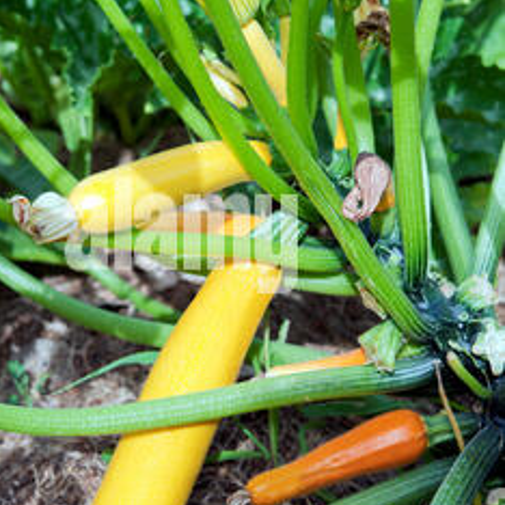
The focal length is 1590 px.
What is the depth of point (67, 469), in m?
0.931
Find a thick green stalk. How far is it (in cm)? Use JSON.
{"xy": [277, 113], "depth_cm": 77.9}
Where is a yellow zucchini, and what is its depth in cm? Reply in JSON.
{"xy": [175, 449], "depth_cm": 84.2}
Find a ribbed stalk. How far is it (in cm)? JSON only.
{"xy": [406, 55], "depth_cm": 75.6}
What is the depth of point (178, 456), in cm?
84.3
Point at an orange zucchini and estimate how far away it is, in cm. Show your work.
Position in the image: (346, 458)
Edge pixels: (249, 495), (426, 426)
Size in pixels = sqrt((426 - 249)^2 + (495 - 426)^2) = 190 px
True size ≈ 10.0 cm
Depth = focal length * true size / size in pixels = 1590 * 10.0 / 190 = 83.7 cm
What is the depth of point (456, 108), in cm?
101.3
